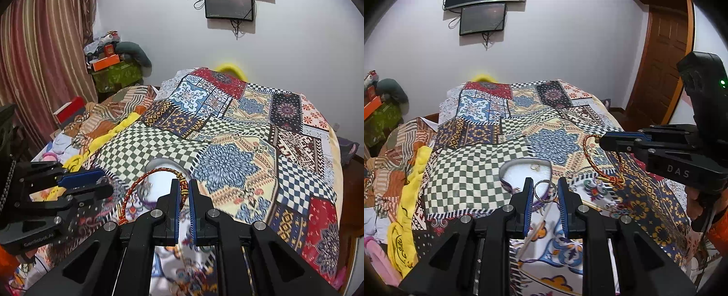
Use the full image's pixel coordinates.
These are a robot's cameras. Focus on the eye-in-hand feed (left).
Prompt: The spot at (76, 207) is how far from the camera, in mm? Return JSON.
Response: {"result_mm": 104}

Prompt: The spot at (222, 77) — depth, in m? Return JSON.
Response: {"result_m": 0.655}

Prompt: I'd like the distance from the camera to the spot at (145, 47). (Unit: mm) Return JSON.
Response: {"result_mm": 1369}

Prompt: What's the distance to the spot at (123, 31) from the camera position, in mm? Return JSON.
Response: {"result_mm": 1300}

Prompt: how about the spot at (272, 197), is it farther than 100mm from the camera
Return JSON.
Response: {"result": true}

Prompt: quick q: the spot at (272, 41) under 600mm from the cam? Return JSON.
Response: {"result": false}

